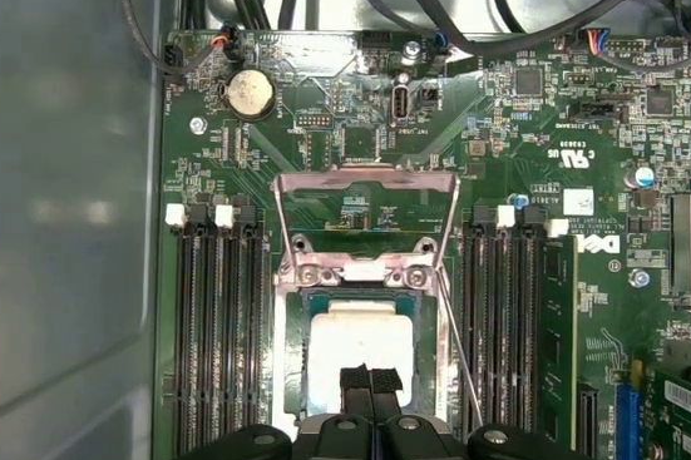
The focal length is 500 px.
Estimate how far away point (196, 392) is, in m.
0.216
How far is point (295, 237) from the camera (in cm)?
21.9
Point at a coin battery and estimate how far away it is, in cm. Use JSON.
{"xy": [251, 92], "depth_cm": 21.7}
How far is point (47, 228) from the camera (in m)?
0.144
